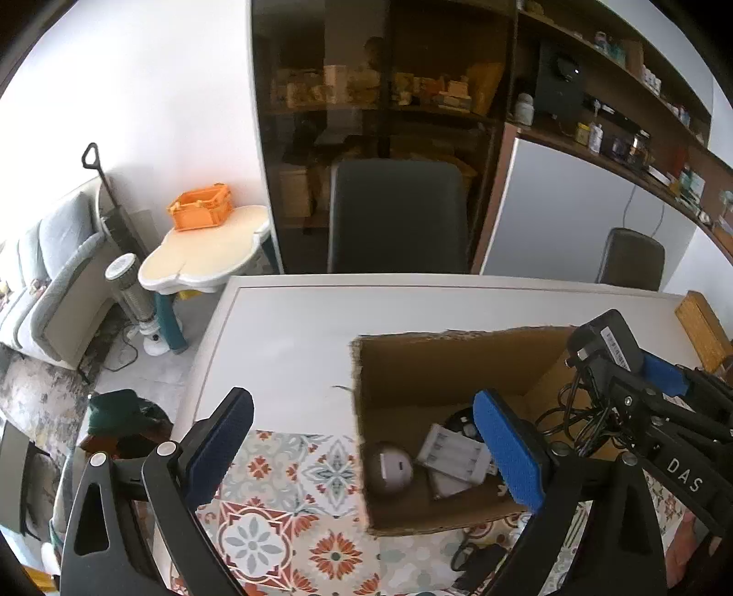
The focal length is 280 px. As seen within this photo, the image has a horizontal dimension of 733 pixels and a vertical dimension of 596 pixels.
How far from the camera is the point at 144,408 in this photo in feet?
1.091

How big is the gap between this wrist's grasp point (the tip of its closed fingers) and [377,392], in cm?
16.1

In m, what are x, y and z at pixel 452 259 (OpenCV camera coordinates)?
(0.263, -0.154, 0.790)

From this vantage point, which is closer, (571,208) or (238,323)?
(238,323)

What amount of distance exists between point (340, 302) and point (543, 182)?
83.7cm

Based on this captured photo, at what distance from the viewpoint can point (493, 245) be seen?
0.964 m

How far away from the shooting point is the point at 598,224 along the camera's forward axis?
820 millimetres

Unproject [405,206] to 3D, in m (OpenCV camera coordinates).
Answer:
(0.113, -0.283, 0.720)

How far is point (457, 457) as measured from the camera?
0.249 m

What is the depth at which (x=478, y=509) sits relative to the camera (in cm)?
23.2

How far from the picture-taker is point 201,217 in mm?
1094

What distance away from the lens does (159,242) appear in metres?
1.410

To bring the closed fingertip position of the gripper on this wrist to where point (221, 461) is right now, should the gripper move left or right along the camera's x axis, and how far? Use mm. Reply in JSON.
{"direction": "left", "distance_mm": 46}

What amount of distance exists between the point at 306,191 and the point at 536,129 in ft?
3.036

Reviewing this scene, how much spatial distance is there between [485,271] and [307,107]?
901 millimetres

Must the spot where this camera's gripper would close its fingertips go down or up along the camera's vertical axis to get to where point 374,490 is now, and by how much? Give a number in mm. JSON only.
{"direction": "down", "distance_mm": 145}

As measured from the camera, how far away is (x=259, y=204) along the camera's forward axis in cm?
129.4

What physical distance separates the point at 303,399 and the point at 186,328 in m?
1.345

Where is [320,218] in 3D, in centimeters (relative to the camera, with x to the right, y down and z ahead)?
(-17.7, -38.0, 109.6)

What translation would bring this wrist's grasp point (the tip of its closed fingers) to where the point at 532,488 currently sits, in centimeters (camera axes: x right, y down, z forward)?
(4.7, 1.4, -7.4)

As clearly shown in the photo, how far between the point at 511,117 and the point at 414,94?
1.272 ft

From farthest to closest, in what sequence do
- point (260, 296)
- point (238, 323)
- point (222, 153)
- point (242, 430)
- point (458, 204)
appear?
point (222, 153) → point (458, 204) → point (260, 296) → point (238, 323) → point (242, 430)

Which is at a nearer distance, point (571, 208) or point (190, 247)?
point (571, 208)

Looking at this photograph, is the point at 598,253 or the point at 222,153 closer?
the point at 598,253

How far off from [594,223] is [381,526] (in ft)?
4.084

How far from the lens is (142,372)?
3.750 feet

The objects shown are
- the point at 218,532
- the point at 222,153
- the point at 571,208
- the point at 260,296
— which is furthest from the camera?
the point at 222,153
